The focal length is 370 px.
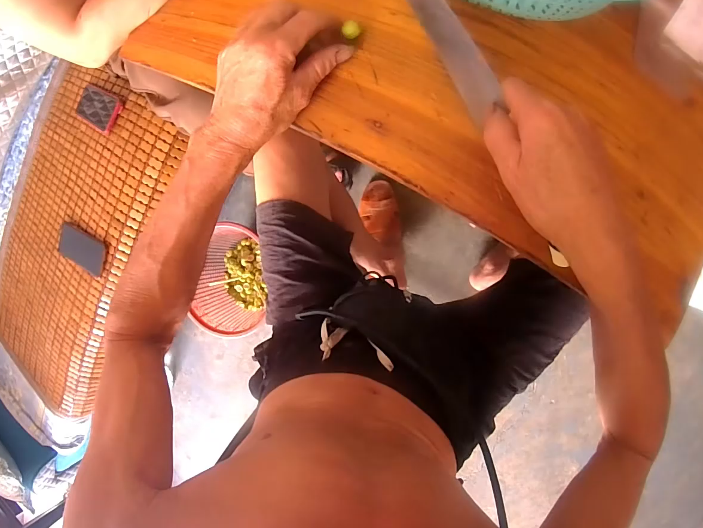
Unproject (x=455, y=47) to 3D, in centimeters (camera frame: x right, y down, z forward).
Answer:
(8.1, -15.9, 23.2)

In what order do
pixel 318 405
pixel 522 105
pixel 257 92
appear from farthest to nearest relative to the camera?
pixel 318 405 → pixel 257 92 → pixel 522 105

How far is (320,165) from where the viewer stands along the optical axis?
57.3cm

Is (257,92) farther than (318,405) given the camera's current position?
No

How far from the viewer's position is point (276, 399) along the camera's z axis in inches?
16.40

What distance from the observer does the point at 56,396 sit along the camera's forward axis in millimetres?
689

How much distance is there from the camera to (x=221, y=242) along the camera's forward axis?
3.083 ft

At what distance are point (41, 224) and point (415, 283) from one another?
37.89 inches

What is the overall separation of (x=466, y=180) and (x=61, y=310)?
2.842ft

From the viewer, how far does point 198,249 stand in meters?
0.306

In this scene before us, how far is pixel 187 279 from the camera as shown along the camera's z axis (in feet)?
1.018

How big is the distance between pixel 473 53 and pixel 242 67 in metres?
0.169

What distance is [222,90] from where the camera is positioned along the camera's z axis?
25.3cm

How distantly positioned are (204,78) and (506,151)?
11.09 inches

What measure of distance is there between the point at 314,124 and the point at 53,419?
105.6cm

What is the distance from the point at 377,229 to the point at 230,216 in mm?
435

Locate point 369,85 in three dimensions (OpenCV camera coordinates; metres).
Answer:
(0.017, -0.148, 0.281)

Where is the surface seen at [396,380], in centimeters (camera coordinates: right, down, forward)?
(5.7, 14.3, 43.6)

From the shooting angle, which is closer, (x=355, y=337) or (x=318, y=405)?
(x=318, y=405)

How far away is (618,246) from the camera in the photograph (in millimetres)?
180

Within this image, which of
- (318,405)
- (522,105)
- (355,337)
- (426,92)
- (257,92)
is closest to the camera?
(522,105)

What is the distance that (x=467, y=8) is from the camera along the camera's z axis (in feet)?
0.850

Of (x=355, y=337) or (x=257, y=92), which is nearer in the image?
(x=257, y=92)
